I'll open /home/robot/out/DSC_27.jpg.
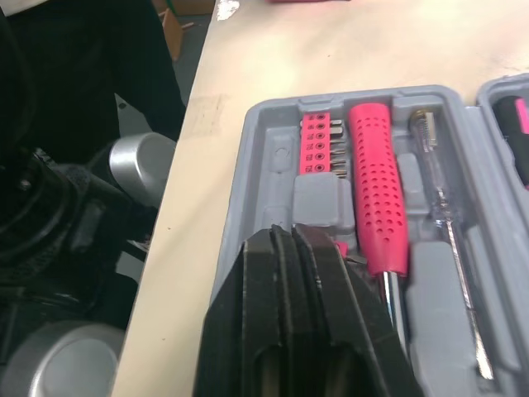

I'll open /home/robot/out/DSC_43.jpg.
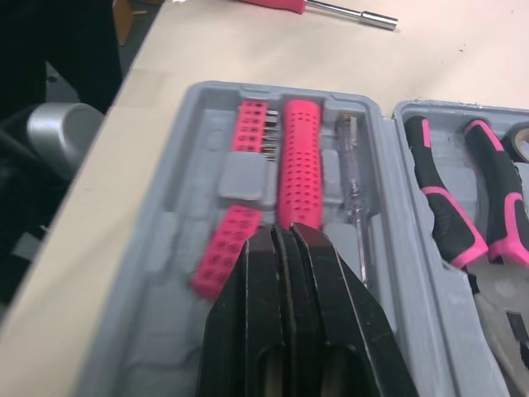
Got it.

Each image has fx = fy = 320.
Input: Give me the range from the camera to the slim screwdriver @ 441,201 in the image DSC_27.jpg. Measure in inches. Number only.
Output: 6
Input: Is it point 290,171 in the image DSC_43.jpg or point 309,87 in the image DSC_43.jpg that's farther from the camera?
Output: point 309,87 in the image DSC_43.jpg
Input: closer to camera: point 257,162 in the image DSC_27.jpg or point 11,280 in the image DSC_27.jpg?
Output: point 257,162 in the image DSC_27.jpg
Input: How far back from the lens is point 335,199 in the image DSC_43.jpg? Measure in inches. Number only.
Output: 7
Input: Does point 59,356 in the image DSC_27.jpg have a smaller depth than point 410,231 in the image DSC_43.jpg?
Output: no
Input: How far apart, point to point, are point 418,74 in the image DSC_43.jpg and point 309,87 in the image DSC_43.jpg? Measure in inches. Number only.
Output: 4
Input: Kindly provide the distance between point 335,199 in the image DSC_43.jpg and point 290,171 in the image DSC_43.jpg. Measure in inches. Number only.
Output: 1
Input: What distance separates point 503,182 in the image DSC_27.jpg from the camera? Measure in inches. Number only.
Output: 6
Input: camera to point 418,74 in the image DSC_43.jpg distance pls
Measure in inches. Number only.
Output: 10
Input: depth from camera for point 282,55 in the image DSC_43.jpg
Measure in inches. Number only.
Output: 11
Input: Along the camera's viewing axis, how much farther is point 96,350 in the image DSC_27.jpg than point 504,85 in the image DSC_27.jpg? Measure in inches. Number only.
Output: 4
